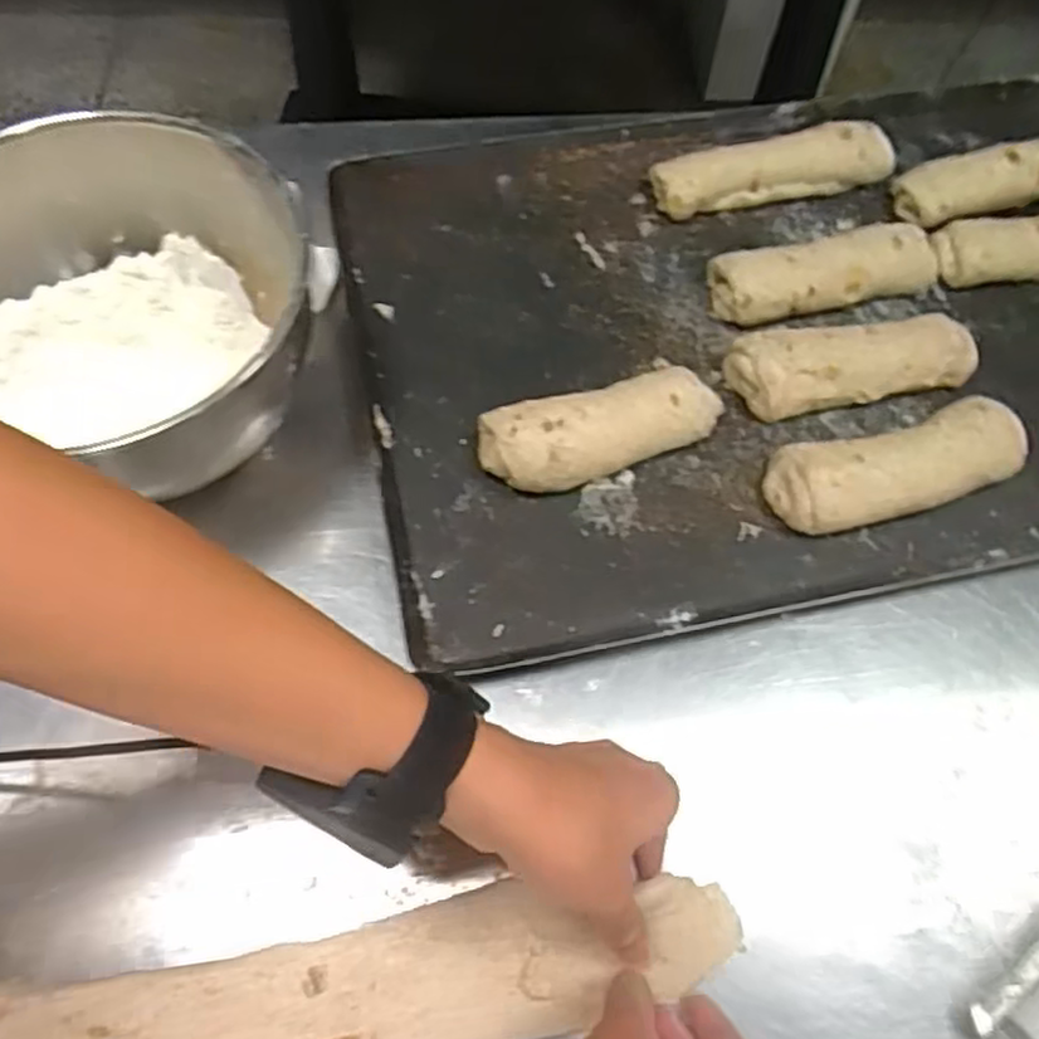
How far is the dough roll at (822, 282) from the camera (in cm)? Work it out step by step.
Edges: (708, 293), (933, 249)
Actual size ≈ 15.9 cm
Size in pixels = √((933 − 708)² + (293 − 249)²) = 229 px
Focal length ≈ 850 px
Distance = focal length × actual size ÷ size in pixels = 850 × 15.9 ÷ 229 = 59.0 cm
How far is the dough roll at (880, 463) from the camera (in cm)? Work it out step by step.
Edges: (765, 501), (1026, 431)
Actual size ≈ 16.6 cm
Size in pixels = √((1026 − 765)² + (501 − 431)²) = 270 px
Distance = focal length × actual size ÷ size in pixels = 850 × 16.6 ÷ 270 = 52.3 cm
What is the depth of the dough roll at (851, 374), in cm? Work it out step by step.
Edges: (725, 384), (973, 337)
Actual size ≈ 16.5 cm
Size in pixels = √((973 − 725)² + (384 − 337)²) = 252 px
Distance = focal length × actual size ÷ size in pixels = 850 × 16.5 ÷ 252 = 55.7 cm
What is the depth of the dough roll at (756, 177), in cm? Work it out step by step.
Edges: (652, 196), (891, 143)
Actual size ≈ 18.2 cm
Size in pixels = √((891 − 652)² + (196 − 143)²) = 245 px
Distance = focal length × actual size ÷ size in pixels = 850 × 18.2 ÷ 245 = 63.1 cm
